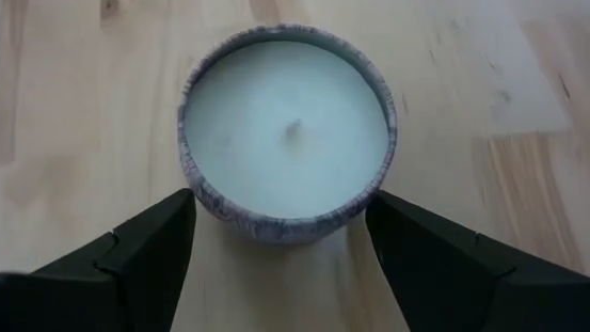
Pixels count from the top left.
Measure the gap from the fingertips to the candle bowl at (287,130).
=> approximately 2.6 cm
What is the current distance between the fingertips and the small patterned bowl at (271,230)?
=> approximately 2.3 cm
